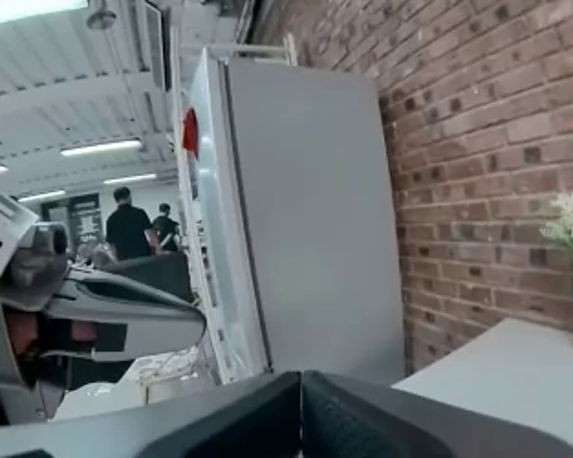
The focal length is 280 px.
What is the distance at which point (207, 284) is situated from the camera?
1154mm

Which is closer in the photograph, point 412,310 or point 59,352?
point 59,352

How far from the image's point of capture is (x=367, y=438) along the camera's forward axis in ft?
0.214

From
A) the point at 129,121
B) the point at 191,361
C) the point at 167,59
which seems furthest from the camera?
the point at 129,121

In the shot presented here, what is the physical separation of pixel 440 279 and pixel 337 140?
0.531 m

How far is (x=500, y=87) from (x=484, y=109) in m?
0.068

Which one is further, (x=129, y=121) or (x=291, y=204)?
(x=129, y=121)

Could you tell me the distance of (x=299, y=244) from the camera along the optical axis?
0.725 m

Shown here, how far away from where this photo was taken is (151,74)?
2897mm

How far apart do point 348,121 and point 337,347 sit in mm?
671

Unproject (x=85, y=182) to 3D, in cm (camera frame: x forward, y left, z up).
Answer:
(390.1, 317.4, 76.6)

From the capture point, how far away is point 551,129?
0.435 metres

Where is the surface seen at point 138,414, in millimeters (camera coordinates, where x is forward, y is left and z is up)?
(68, 45, -54)

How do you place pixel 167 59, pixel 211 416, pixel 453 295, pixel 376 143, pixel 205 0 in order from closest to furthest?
pixel 211 416 → pixel 453 295 → pixel 376 143 → pixel 205 0 → pixel 167 59

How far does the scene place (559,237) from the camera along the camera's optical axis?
0.344 metres

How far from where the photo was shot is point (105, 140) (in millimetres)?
3941

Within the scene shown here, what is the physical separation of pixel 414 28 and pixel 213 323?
132.8 centimetres

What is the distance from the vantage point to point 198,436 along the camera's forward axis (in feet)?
0.198

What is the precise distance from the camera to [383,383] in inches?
33.15

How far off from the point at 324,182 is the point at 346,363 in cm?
54.7

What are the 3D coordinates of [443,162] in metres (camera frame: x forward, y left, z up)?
(0.726, -0.450, 0.198)

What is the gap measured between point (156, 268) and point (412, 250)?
130.7 cm

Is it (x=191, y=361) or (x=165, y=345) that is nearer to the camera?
(x=165, y=345)
